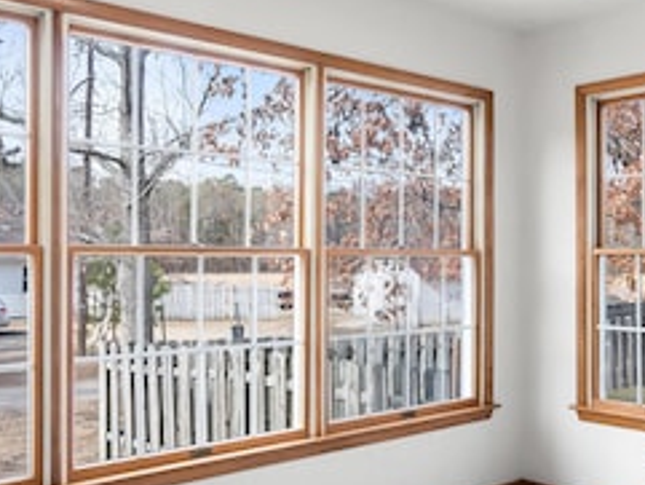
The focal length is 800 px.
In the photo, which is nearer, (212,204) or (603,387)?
(212,204)

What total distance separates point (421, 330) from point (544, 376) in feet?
2.63

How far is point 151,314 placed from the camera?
10.7 feet

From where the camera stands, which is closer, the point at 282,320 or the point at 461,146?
the point at 282,320

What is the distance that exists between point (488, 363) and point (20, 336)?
2.39m

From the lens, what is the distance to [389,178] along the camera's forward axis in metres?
4.04

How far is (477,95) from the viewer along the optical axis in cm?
426

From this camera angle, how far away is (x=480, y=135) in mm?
4319

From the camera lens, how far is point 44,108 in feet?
9.76

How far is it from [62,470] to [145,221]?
96cm

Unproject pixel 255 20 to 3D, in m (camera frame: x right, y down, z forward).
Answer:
(-0.26, -0.93, 3.47)

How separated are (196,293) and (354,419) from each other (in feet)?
3.39

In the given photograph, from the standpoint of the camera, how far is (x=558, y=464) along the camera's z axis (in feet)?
13.9

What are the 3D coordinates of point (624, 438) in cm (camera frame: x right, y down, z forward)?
(156, 100, 391)

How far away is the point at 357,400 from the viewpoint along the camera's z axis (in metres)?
3.88

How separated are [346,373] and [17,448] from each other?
4.90 feet

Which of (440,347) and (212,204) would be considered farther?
(440,347)

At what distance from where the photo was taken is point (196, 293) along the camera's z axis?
132 inches

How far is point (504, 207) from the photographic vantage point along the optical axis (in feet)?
14.4

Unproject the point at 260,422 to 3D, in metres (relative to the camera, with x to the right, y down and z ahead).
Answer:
(-0.25, 0.79, 3.54)

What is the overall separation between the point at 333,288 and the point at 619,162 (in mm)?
1667
